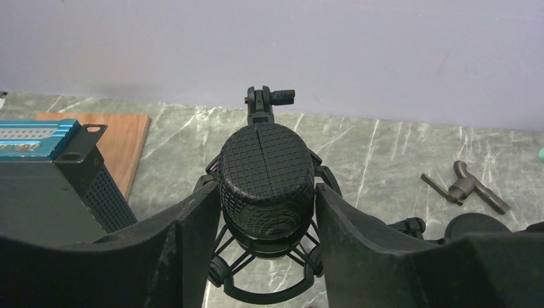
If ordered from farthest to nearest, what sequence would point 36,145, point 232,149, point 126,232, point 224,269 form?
1. point 36,145
2. point 224,269
3. point 232,149
4. point 126,232

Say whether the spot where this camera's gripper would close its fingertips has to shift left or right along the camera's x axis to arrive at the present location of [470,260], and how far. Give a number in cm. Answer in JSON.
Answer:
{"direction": "right", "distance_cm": 3.0}

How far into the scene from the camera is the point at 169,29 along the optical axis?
422 millimetres

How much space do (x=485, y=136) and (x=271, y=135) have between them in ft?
1.926

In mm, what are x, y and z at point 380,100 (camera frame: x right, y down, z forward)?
(190, -96, 509)

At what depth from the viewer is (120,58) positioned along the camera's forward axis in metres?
0.485

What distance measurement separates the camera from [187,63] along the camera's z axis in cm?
47.9

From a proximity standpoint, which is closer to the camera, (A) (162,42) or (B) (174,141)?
(A) (162,42)

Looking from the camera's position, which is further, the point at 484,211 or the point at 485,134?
the point at 485,134

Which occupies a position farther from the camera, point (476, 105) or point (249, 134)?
point (476, 105)

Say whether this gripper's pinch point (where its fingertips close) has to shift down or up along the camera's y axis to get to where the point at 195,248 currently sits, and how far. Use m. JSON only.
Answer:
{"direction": "down", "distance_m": 0.017}

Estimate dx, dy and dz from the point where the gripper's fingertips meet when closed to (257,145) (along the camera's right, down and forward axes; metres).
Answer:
(-0.002, -0.021, -0.042)

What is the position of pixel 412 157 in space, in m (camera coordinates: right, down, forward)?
(0.252, 0.009, 0.514)

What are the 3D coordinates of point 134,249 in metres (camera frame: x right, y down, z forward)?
(-0.032, 0.022, 0.062)

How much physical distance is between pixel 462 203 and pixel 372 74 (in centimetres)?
25.6

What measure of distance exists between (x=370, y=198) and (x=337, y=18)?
291 mm

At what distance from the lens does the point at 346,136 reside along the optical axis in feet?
1.755

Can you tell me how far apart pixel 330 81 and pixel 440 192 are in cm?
26.7

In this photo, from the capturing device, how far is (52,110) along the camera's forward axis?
0.563m

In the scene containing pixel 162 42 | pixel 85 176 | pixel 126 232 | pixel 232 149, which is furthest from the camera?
pixel 162 42

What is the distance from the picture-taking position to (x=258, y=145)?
0.108 metres

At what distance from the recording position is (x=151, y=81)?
526 millimetres

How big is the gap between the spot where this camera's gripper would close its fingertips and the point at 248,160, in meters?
0.048

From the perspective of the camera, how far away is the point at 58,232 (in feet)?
0.815

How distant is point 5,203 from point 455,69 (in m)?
0.565

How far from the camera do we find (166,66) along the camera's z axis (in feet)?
1.608

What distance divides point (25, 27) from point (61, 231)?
399 millimetres
